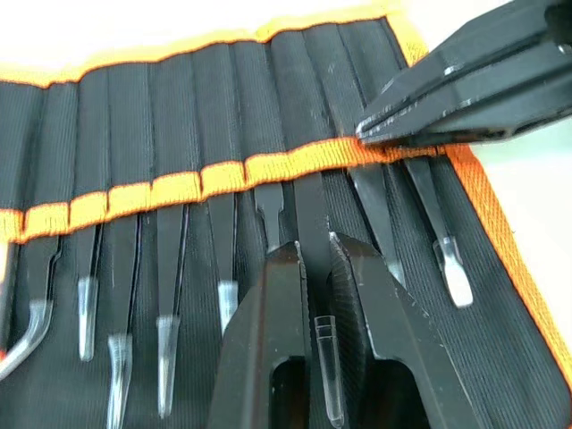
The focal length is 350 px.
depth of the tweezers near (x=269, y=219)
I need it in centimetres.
11 cm.

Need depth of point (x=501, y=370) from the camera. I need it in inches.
4 in.

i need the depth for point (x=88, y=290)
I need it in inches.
4 in.

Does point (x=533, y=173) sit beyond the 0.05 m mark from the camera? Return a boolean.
True

